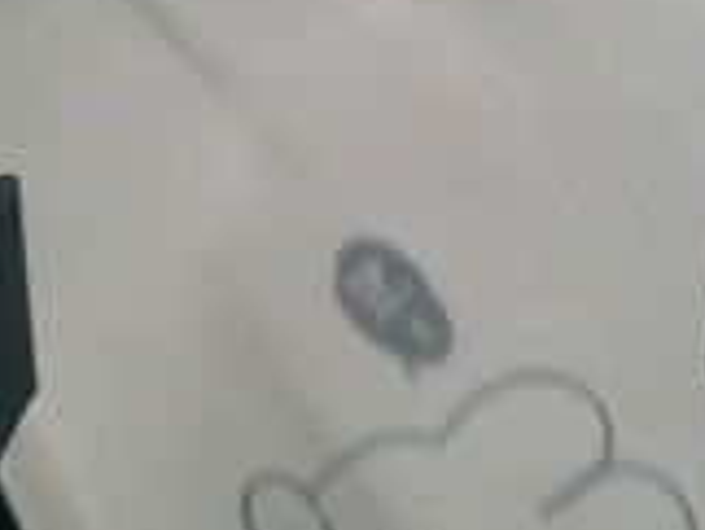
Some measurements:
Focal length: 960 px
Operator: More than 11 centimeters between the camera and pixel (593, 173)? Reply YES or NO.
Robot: YES
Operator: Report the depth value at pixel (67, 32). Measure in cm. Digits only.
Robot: 23.7
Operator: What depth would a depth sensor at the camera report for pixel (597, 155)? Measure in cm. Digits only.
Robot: 22.2
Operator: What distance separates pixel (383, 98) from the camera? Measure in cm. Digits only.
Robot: 22.8
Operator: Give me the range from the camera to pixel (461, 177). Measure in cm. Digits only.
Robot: 21.9
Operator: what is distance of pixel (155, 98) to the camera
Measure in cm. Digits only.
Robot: 22.8
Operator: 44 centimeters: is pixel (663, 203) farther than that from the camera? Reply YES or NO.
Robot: NO
